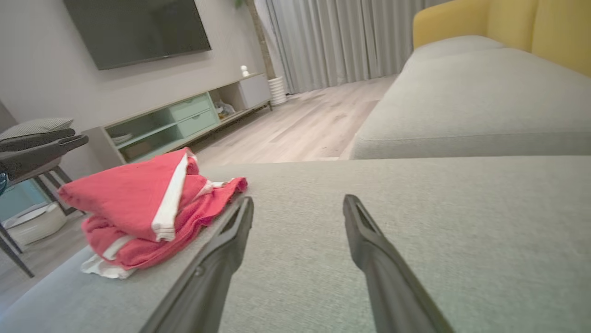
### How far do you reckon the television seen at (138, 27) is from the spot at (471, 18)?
2.90 metres

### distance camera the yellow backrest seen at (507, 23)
1.29 metres

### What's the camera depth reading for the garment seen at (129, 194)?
0.30 metres

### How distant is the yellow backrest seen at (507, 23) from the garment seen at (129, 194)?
2.05 metres

